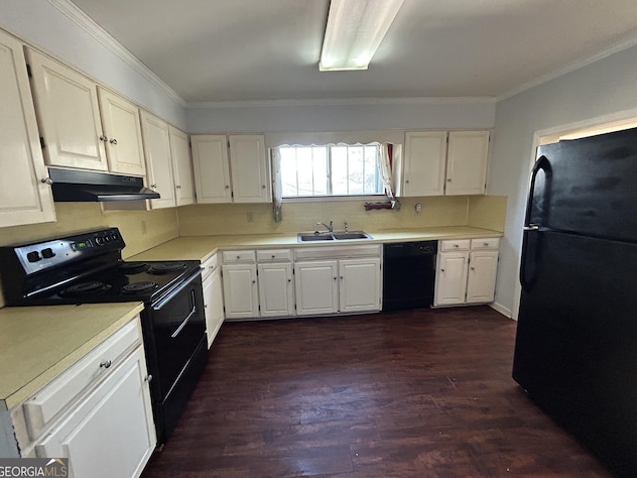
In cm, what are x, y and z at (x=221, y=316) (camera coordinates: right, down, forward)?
(-102, 81, 301)

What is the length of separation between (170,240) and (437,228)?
3270 millimetres

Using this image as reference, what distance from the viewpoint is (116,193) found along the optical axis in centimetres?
170

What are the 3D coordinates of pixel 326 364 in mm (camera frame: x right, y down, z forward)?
(63, 1054, 2416)

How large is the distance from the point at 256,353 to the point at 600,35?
11.5 ft

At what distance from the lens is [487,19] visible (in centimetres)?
173

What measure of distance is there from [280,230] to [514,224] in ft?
8.63

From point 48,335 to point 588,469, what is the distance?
2.62 metres

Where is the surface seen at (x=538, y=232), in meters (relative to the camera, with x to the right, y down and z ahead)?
(1.39, -0.04, 1.82)

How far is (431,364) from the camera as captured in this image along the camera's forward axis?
7.82 feet

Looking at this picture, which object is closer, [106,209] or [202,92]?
[106,209]

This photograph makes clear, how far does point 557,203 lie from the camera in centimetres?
169

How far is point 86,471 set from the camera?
41.9 inches

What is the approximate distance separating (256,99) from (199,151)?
2.80 ft

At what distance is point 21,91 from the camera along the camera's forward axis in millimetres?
1214

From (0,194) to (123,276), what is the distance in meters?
0.86

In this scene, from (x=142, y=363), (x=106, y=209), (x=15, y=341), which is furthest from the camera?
(x=106, y=209)

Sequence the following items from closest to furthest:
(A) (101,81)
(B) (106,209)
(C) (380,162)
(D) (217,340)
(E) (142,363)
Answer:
(E) (142,363) → (A) (101,81) → (B) (106,209) → (D) (217,340) → (C) (380,162)

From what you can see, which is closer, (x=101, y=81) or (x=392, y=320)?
(x=101, y=81)

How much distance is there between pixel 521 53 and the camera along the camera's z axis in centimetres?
222

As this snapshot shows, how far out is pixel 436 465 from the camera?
5.00 feet

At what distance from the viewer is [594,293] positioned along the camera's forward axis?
1.51 meters

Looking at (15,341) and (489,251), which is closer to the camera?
(15,341)
